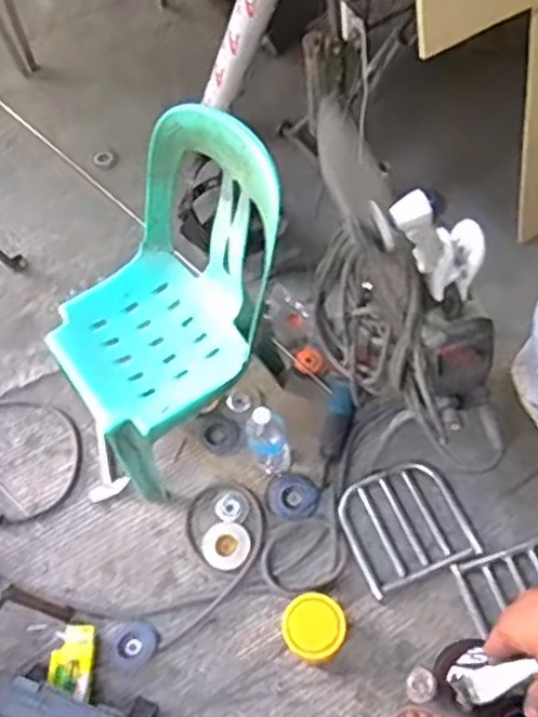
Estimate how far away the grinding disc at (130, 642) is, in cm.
150.0
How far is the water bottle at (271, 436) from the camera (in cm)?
157.4
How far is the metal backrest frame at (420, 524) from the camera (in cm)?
157.1
